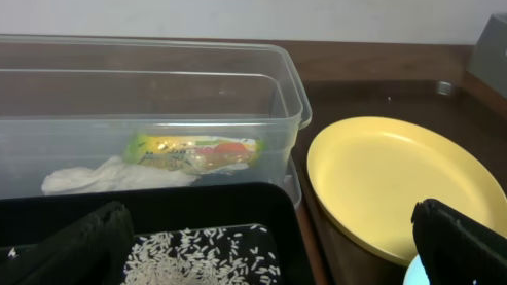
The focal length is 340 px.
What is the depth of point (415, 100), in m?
0.47
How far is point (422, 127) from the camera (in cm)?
41.4
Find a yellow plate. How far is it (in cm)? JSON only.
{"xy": [384, 165], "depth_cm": 35.0}
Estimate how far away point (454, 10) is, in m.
0.63
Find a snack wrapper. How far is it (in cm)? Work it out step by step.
Pixel: (191, 154)
Edge pixels: (126, 152), (258, 156)
Apparent size = sqrt((258 - 126)^2 + (156 - 152)^2) = 132 px
Physical size ≈ 10.7 cm
Depth = focal length * physical size / apparent size = 340 * 10.7 / 132 = 27.6 cm
